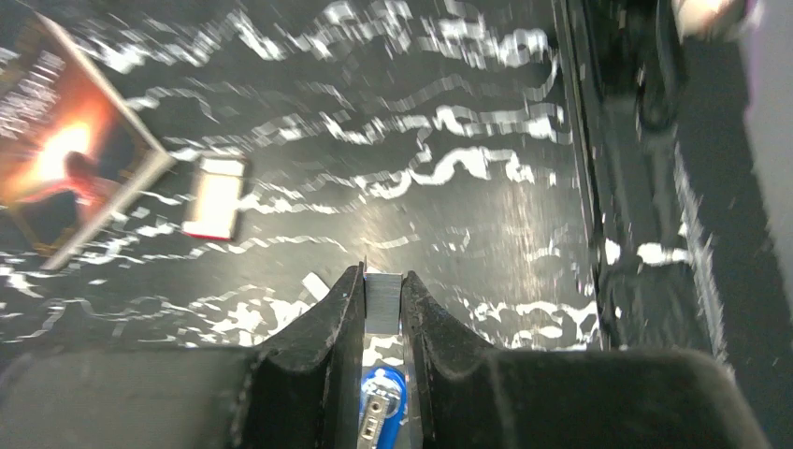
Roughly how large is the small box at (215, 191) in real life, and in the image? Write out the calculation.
Actual span: about 7.4 cm
Endpoints: (206, 238), (222, 156)
Span in pixels = sqrt((222 - 206)^2 + (238 - 156)^2) = 84 px
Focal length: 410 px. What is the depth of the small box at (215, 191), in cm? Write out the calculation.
Depth = focal length * actual span / span in pixels = 410 * 7.4 / 84 = 36.1 cm
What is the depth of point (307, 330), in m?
0.09
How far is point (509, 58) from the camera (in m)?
0.35
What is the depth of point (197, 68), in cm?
38.7
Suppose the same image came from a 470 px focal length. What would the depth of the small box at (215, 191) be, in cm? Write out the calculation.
Depth = focal length * actual span / span in pixels = 470 * 7.4 / 84 = 41.4 cm
